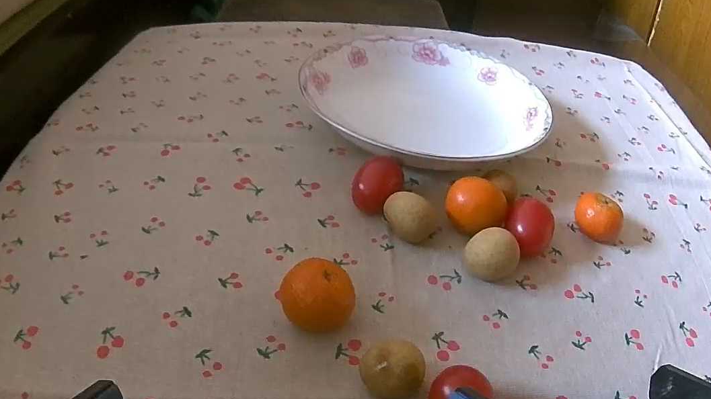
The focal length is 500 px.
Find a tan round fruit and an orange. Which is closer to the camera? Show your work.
Tan round fruit: pixel (392, 367), depth ≈ 19.9 cm
Orange: pixel (317, 297), depth ≈ 22.1 cm
Comparison: 19.9 < 22.1
Closer to the camera: tan round fruit
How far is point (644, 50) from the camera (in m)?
0.928
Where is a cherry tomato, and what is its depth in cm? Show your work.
Pixel: (377, 179)
Endpoints: (360, 167), (389, 196)
Apparent span = sqrt((389 - 360)^2 + (196 - 167)^2) = 41 px
Real span ≈ 2.3 cm
Distance from the camera = focal length * real span / apparent span = 500 * 2.3 / 41 = 28.0 cm
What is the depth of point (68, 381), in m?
0.215
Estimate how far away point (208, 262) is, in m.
0.266
